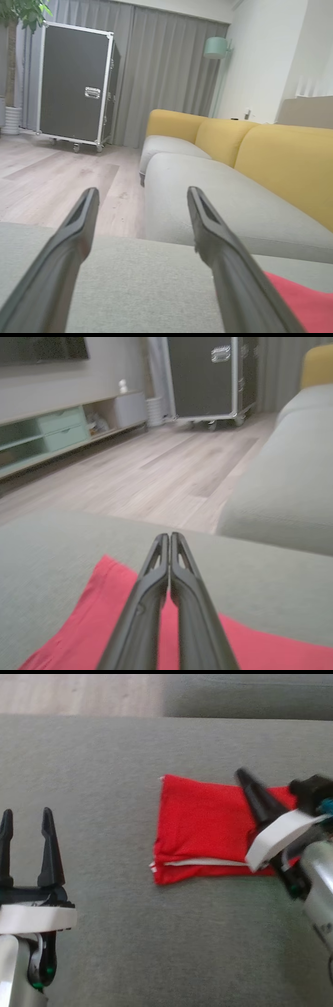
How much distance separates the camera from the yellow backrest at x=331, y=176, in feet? 2.9 feet
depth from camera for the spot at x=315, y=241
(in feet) 2.2 feet
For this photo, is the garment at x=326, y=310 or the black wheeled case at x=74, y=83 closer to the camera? The garment
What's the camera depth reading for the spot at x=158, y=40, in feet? 11.1 feet
